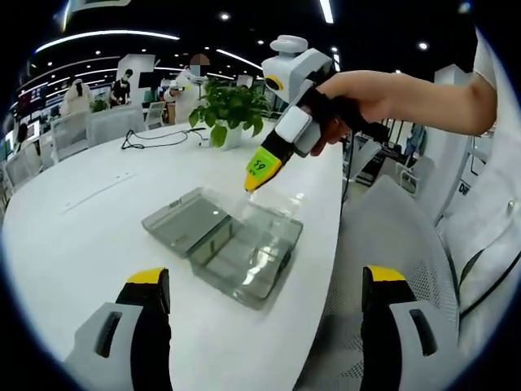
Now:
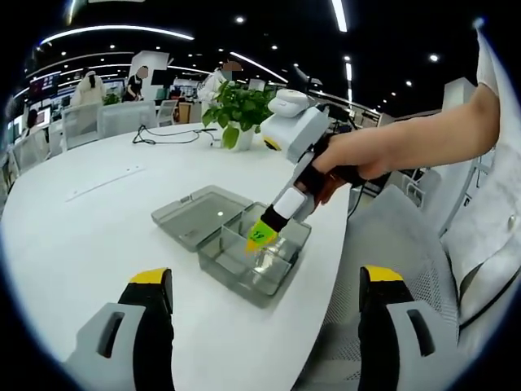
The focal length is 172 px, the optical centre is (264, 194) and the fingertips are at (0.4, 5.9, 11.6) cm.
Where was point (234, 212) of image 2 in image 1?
[223, 213]
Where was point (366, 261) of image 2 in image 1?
[362, 256]
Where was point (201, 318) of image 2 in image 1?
[197, 323]
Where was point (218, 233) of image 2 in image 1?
[209, 236]
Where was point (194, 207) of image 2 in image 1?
[183, 211]
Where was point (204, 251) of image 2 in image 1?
[195, 257]
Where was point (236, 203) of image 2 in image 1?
[225, 203]
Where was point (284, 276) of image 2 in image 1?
[277, 277]
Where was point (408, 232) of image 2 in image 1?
[403, 224]
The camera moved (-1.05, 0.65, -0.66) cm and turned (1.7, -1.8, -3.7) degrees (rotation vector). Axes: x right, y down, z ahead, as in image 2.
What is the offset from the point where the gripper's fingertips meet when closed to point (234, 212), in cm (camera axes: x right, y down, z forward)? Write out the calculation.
Match in image 1: (223, 213)
Lens distortion: small
With the camera's turn undone = (223, 213) rotated by (-1.7, 1.8, 3.7) degrees = (227, 216)
Shift in x = 227 - 234 = -7 px, too small to triangulate
Depth ≈ 31.3 cm
Right of the camera = (x - centre x) × depth / focal length = (234 - 264) × 31.3 / 172 = -5.5 cm
Down from the camera = (y - centre y) × depth / focal length = (212 - 194) × 31.3 / 172 = 3.3 cm
From the fingertips = (right, down, depth) - fingertips = (-5.5, 3.3, 31.3) - (0.4, 5.9, 11.6) = (-5.9, -2.6, 19.7) cm
Would the fingertips close on that exact spot? no
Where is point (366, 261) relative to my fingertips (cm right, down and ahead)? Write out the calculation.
Match in image 1: (362, 256)
Lens distortion: too large to triangulate
Depth ≈ 24.6 cm
Right of the camera ≈ 18.0 cm
Down from the camera ≈ 11.8 cm
From the fingertips = (right, down, depth) - fingertips = (18.0, 11.8, 24.6) - (0.4, 5.9, 11.6) = (17.6, 5.9, 13.0) cm
Would the fingertips close on that exact spot? no
